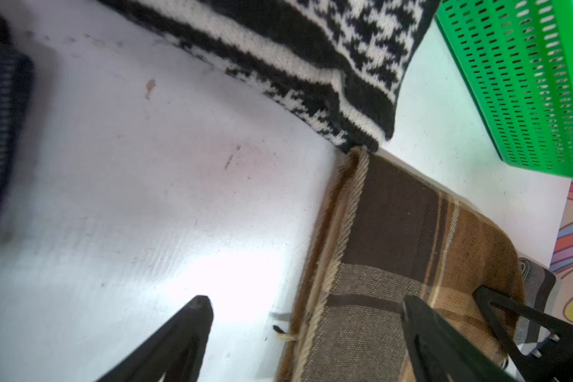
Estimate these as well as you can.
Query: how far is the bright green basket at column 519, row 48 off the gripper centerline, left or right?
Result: 19.1 cm to the right, more or less.
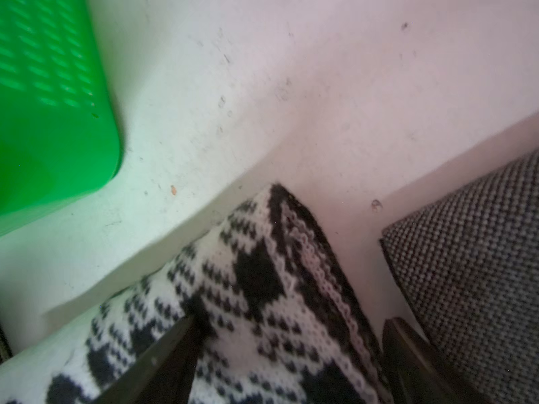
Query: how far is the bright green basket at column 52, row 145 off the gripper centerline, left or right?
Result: 13.1 cm to the left, more or less.
